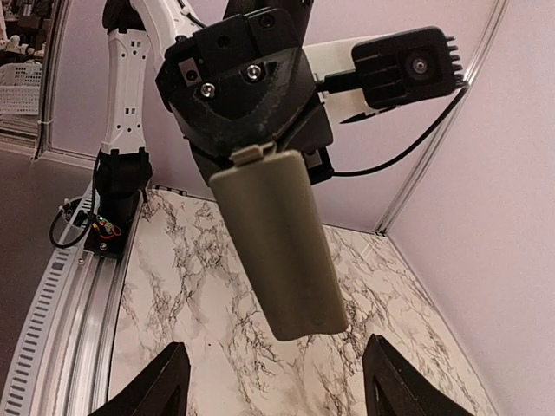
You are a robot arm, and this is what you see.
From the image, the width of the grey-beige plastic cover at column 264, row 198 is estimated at 0.9 in.
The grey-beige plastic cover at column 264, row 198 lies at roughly 2.7 in from the camera.
